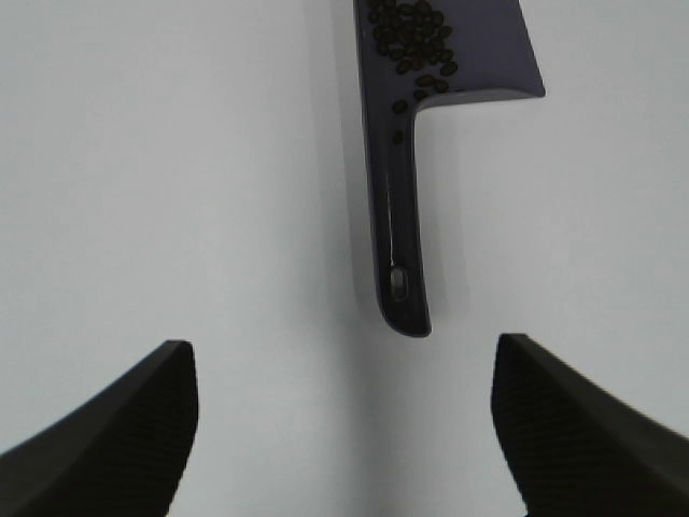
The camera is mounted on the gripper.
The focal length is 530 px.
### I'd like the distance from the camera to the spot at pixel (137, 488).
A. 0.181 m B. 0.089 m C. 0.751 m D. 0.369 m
B

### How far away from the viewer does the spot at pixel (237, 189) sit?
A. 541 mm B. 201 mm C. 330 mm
C

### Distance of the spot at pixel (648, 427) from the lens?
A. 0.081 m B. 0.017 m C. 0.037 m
A

